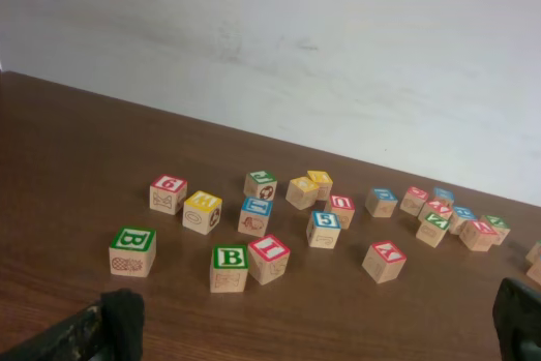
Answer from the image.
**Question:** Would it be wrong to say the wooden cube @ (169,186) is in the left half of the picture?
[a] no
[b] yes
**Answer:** a

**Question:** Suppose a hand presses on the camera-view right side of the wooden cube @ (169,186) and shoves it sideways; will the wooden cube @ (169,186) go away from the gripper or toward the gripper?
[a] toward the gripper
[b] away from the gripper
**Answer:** b

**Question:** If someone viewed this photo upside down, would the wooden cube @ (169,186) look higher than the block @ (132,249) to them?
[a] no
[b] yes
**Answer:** a

